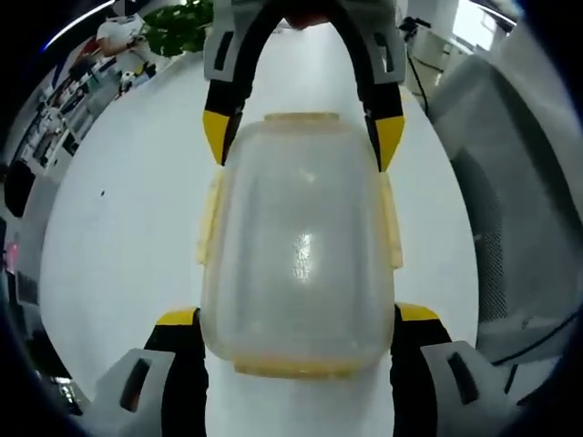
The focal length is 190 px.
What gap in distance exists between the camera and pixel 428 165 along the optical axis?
0.21 m

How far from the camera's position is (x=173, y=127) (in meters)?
0.26

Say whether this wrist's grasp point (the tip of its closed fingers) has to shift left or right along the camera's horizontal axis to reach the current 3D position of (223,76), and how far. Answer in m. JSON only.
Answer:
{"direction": "left", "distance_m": 0.044}

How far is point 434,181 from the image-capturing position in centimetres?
19.6

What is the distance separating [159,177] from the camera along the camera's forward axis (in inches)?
8.64

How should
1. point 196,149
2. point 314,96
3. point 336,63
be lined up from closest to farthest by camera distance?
point 196,149 → point 314,96 → point 336,63

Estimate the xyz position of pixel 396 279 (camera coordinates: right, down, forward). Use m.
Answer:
(0.095, 0.056, 0.159)

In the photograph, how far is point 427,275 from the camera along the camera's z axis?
6.18 inches

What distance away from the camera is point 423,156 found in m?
0.21

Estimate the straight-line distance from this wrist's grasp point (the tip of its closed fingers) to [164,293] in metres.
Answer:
0.15

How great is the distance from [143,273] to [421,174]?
36.0 centimetres

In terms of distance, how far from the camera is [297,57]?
0.34 metres

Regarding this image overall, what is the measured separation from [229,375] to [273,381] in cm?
4.3

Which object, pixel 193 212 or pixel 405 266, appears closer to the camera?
pixel 405 266

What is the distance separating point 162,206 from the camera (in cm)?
20.1

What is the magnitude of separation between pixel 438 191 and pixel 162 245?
1.104 feet

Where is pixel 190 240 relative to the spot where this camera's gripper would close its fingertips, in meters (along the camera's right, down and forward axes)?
(-0.110, -0.028, 0.058)

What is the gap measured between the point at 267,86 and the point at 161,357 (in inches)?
14.92

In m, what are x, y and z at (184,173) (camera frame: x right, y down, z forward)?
(-0.147, -0.061, 0.217)

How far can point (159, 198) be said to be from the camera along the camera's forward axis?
206mm

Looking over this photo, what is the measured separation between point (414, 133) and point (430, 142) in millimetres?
30

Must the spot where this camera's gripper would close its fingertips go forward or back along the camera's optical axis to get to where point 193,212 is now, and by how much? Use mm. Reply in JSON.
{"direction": "forward", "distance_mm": 71}

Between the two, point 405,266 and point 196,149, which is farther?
point 196,149

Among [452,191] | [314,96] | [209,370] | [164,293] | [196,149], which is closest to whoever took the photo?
[209,370]

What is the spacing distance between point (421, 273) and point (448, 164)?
0.561 ft

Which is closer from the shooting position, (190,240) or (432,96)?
(190,240)

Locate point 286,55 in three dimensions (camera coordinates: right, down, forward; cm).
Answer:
(-2.5, -41.1, 35.1)
